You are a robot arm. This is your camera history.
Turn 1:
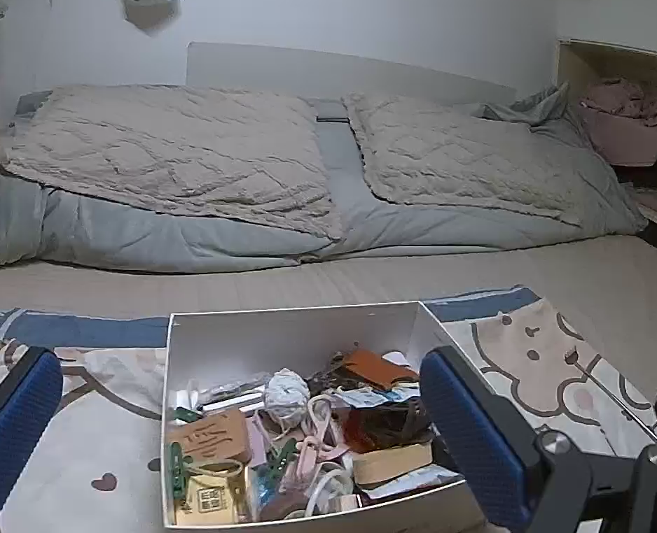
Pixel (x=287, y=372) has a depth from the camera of 0.489 meters.
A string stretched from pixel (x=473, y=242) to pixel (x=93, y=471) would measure 0.926 meters.
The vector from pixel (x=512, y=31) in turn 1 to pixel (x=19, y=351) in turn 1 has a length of 1.707 meters.
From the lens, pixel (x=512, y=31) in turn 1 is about 1.322 meters away.
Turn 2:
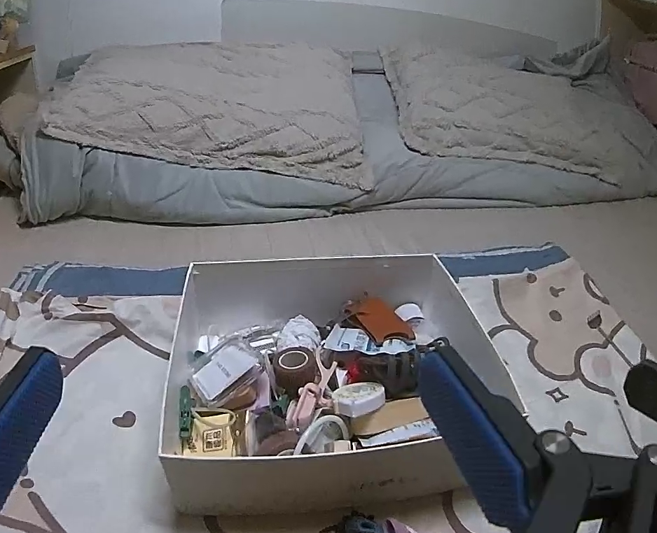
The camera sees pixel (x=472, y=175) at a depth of 0.951 meters.
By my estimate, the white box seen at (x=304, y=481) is 0.317 meters from the camera.
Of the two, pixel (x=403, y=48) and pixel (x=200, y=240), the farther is pixel (x=403, y=48).
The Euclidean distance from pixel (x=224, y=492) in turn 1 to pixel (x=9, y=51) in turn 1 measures 1.211 meters.
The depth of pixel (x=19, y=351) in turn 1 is 0.428 meters.
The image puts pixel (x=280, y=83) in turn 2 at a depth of 0.929 meters.
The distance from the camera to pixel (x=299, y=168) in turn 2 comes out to 0.854 meters.
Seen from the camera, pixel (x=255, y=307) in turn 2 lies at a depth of 0.536 meters.
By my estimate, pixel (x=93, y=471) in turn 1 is 0.352 meters from the camera.
